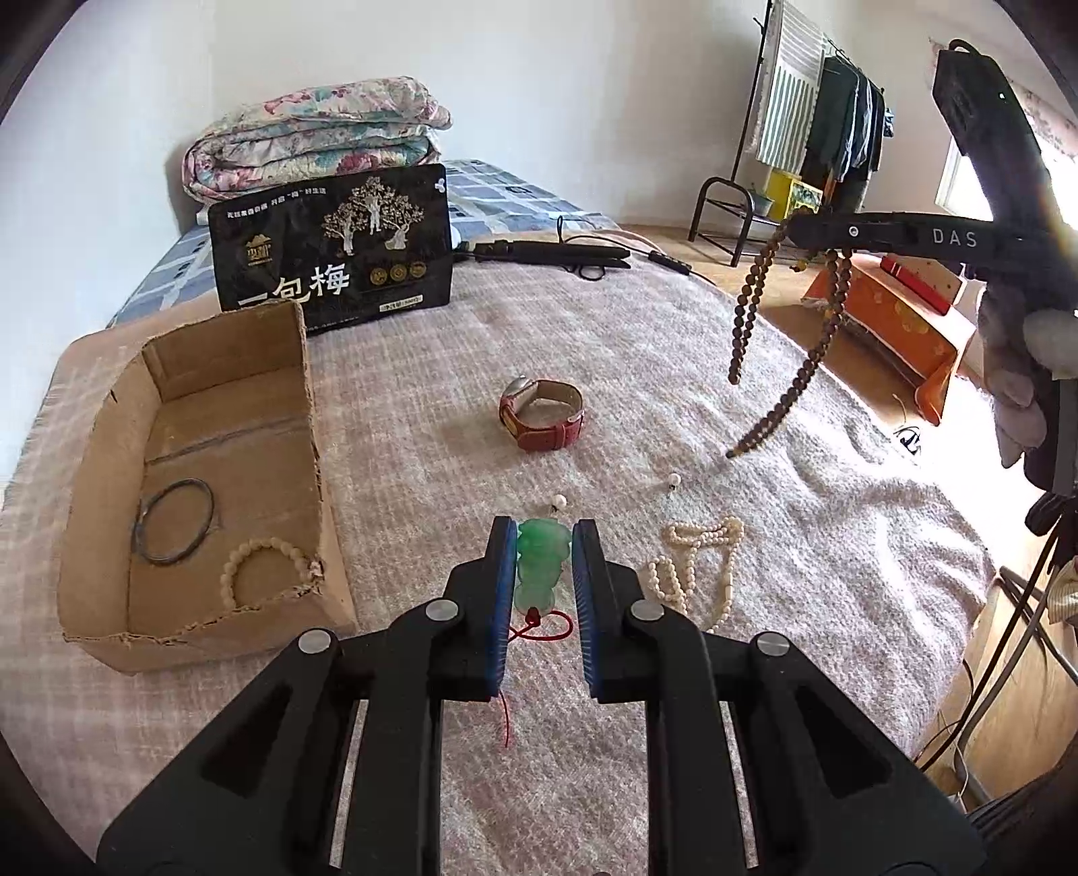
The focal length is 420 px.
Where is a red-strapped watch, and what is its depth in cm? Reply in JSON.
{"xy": [556, 436], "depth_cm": 27.5}
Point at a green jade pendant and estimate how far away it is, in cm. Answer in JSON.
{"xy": [544, 540], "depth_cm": 11.7}
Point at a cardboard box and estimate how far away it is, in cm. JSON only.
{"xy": [215, 403], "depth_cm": 26.5}
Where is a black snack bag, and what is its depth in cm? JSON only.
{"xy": [357, 247], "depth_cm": 34.1}
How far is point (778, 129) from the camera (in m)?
1.364
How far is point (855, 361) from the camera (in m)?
1.207
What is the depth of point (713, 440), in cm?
30.9
